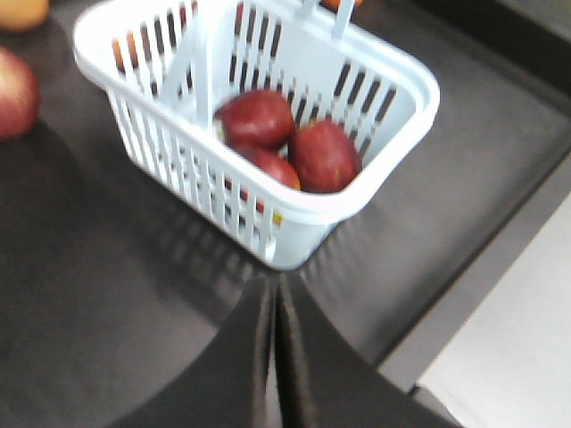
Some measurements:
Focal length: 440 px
Out of the point at (448, 159) and the point at (238, 240), the one further from the camera is the point at (448, 159).
The camera is separated from the point at (202, 84) by 11.1 inches.
Ranking the point at (384, 286) and the point at (119, 411) by depth, the farther comes out as the point at (384, 286).
distance from the point at (119, 411) to the point at (238, 240) is roughly 6.6 inches
Between the point at (448, 159) and the point at (518, 236), the distance is 6.1 inches.
